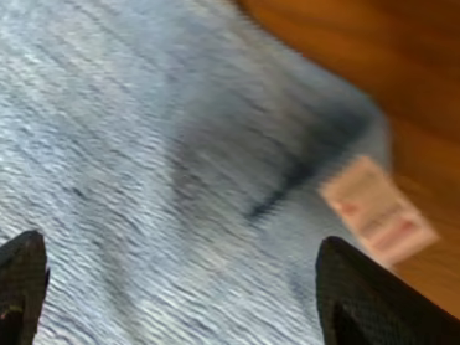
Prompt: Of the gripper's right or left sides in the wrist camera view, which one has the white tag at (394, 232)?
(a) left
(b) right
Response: (b)

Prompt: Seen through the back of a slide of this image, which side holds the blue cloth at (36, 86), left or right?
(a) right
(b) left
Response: (a)

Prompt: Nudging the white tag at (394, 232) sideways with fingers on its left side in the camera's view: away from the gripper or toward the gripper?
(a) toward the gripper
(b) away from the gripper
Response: (b)

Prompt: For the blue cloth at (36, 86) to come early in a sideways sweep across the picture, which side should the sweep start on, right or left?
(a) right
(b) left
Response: (b)

